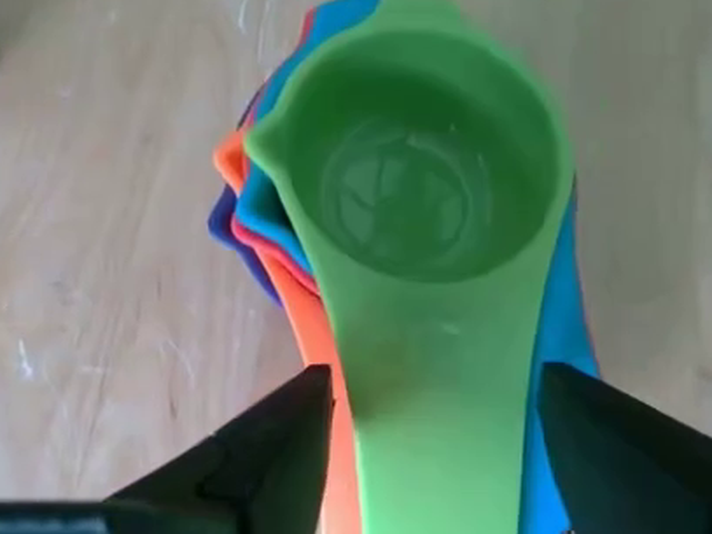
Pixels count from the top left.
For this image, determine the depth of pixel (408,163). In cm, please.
13.7 cm
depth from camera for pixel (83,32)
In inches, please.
8.3 in
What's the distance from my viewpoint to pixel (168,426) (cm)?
17.2 cm
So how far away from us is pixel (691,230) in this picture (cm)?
18.8 cm
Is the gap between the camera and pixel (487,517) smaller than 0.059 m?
No
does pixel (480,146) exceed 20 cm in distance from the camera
No
